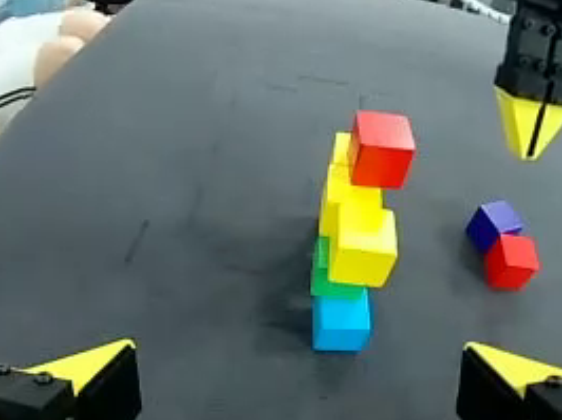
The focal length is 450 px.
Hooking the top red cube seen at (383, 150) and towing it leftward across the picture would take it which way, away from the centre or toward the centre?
toward the centre
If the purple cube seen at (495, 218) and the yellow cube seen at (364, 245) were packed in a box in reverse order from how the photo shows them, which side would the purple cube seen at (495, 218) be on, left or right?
left
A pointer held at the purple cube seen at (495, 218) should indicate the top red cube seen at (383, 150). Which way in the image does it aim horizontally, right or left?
left
